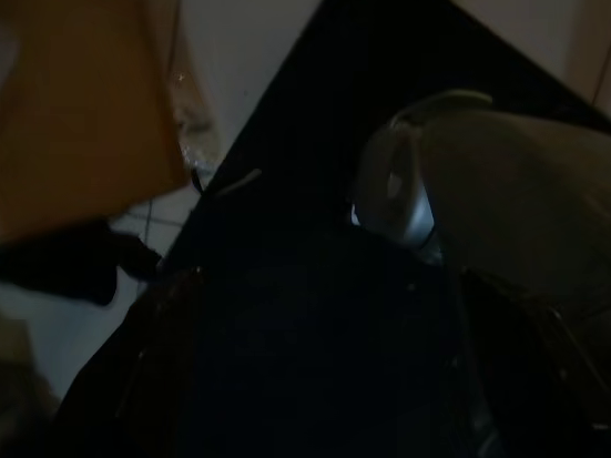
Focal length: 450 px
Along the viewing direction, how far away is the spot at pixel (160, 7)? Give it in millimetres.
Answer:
589 mm.
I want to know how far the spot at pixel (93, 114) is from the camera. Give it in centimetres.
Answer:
43.8 cm.
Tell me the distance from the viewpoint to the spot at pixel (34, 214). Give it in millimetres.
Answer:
373 mm.
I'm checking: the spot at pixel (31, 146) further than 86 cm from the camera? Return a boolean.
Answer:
False
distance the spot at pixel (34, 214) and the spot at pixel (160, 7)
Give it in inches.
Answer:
13.9 in.
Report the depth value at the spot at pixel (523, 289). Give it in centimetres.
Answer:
8.9 cm.
